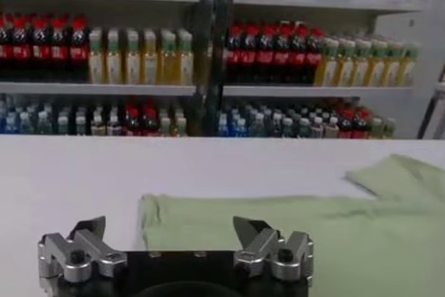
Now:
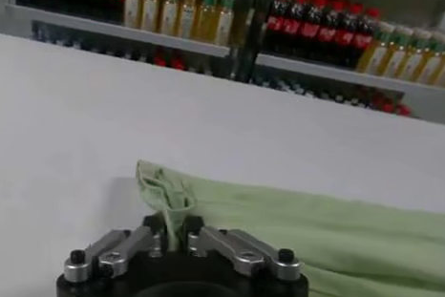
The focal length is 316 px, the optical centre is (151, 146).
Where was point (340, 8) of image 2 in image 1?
[288, 32]
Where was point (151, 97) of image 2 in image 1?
[142, 178]
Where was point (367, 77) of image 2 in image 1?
[325, 90]
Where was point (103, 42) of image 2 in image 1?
[73, 100]
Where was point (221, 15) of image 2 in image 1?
[182, 58]
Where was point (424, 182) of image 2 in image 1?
[407, 215]
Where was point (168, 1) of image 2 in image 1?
[130, 53]
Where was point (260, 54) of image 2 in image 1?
[225, 86]
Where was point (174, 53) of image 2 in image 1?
[144, 99]
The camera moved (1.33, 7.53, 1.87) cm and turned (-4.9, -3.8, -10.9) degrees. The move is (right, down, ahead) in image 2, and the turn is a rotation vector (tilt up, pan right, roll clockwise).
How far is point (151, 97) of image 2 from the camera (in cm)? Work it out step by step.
In image 1: (142, 178)
Lens distortion: small
Without the rotation = (142, 178) rotated by (4.9, 3.8, 10.9) degrees = (160, 151)
Parallax in y = 151 - 97 = 54 px
Pixels from centre = 151 - 146 = 5 px
Depth = (focal length * move down - pixels from centre * move ahead) / parallax = (316 * 7.53 - 5 * 1.87) / 54 = (2379.48 - 9.35) / 54 = 2370.13 / 54 = 43.9 cm
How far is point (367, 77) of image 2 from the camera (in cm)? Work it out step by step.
In image 1: (325, 90)
Lens distortion: small
Without the rotation = (325, 90) rotated by (4.9, 3.8, 10.9) degrees = (367, 97)
Parallax in y = 97 - 77 = 20 px
Pixels from centre = 97 - 146 = -49 px
Depth = (focal length * move down - pixels from centre * move ahead) / parallax = (316 * 7.53 - (-49) * 1.87) / 20 = (2379.48 - (-91.63)) / 20 = 2471.11 / 20 = 123.6 cm
